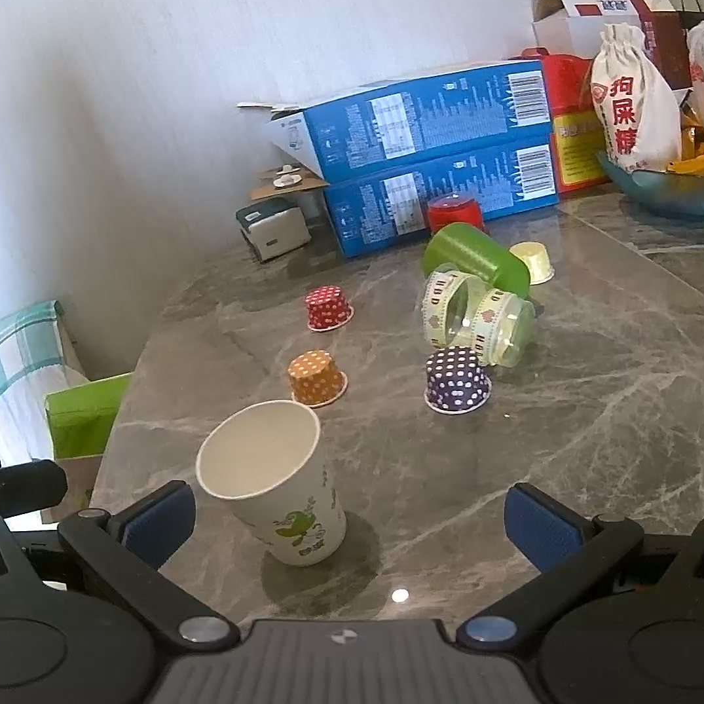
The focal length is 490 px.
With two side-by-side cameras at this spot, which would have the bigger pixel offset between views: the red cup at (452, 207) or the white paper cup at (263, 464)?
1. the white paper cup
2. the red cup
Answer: 1.
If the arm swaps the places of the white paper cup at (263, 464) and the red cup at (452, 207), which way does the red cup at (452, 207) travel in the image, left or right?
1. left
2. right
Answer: 1.
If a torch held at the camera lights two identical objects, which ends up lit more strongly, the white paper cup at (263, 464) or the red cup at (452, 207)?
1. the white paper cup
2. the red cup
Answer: 1.
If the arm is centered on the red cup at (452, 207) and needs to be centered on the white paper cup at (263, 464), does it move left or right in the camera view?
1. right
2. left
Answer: 2.
